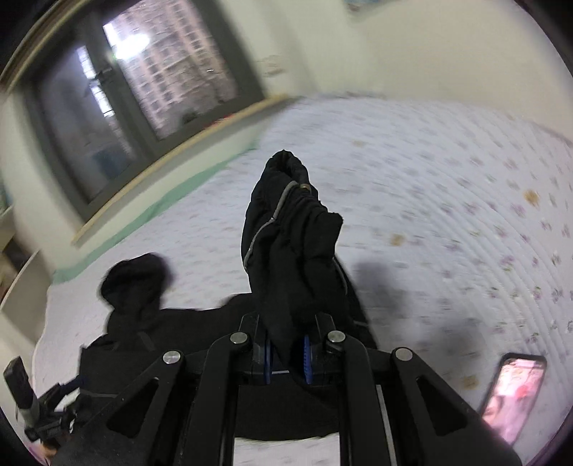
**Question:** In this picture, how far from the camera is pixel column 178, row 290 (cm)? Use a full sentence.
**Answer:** Along the camera's viewing axis, pixel column 178, row 290 is 54.7 centimetres out.

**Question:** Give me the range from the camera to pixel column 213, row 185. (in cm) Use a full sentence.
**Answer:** Pixel column 213, row 185 is at a depth of 83.3 centimetres.

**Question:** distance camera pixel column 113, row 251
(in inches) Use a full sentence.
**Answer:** Looking through the camera, pixel column 113, row 251 is about 34.4 inches away.

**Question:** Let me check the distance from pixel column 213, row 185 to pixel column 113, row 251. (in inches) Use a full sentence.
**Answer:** A string stretched from pixel column 213, row 185 to pixel column 113, row 251 would measure 25.9 inches.

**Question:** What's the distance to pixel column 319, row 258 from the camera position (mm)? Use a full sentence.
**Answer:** Along the camera's viewing axis, pixel column 319, row 258 is 103 millimetres out.

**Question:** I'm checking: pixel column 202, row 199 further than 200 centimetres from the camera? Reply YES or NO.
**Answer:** NO

